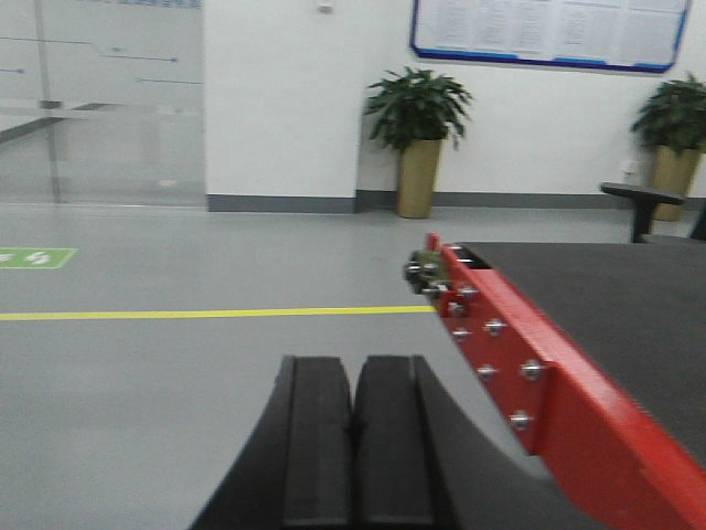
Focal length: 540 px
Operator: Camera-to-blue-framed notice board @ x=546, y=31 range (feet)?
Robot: 11.6 ft
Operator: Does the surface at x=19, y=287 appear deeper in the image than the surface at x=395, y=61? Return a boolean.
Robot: false
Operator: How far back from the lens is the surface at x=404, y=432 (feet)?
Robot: 0.3 ft
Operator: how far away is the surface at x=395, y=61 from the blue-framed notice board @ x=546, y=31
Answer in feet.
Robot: 3.2 ft
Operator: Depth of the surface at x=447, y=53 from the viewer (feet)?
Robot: 11.5 ft
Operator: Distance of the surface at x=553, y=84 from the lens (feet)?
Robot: 12.0 ft
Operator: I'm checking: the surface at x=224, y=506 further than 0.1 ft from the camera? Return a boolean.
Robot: true
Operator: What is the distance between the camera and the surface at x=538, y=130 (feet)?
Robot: 12.3 ft
